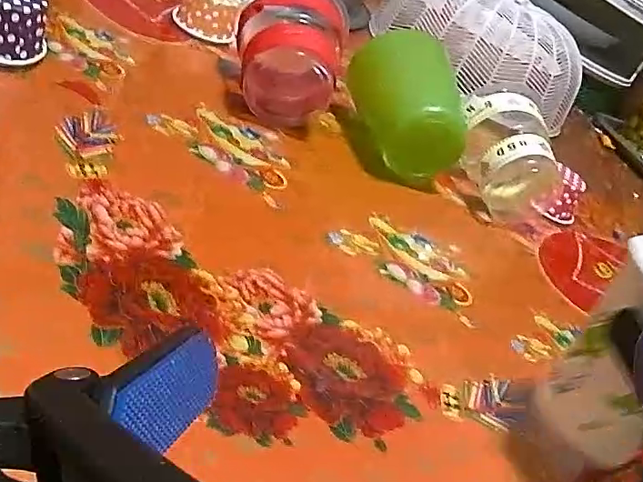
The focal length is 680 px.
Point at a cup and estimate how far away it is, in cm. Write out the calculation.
Position in the image: (401, 74)
Edges: (384, 33), (434, 174)
Size in pixels = √((434 − 384)² + (174 − 33)²) = 150 px
True size ≈ 9.8 cm
Distance from the camera = focal length × true size / size in pixels = 680 × 9.8 / 150 = 44.4 cm
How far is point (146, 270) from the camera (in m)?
0.249
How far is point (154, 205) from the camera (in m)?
0.281
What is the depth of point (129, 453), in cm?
7.4
